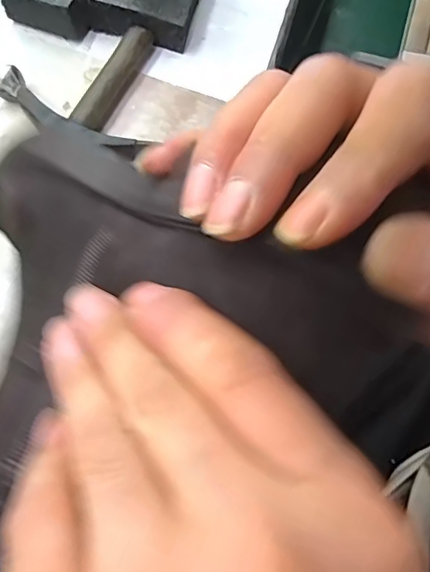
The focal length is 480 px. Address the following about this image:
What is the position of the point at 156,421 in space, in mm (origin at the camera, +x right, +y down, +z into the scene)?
(-15, 34, 120)

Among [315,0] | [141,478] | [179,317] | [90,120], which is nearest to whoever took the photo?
[141,478]

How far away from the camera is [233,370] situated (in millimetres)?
119

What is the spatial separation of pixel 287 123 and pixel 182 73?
1.081ft

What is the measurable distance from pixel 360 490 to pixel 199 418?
0.125 ft

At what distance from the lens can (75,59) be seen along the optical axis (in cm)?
41.9

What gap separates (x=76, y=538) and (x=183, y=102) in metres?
0.37

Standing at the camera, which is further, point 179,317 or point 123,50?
point 123,50

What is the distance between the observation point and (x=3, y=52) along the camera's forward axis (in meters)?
0.43

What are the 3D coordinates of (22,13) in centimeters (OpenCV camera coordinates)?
(-17.1, -24.3, 41.6)

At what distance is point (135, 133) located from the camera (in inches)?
15.56

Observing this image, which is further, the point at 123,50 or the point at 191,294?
the point at 123,50

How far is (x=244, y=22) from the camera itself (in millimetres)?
438

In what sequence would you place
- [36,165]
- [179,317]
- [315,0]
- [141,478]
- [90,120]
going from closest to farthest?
[141,478] < [179,317] < [36,165] < [90,120] < [315,0]

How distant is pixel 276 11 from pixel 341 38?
1.11 m

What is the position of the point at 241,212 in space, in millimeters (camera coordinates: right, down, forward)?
(7, -20, 129)

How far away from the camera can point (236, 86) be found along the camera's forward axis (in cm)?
41.8

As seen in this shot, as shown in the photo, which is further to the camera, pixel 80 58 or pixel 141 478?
pixel 80 58

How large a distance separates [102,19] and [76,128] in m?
0.12

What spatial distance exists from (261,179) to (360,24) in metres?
1.50

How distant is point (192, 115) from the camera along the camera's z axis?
40.0cm

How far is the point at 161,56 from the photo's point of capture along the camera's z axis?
0.43 meters

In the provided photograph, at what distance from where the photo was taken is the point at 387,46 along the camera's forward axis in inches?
56.89
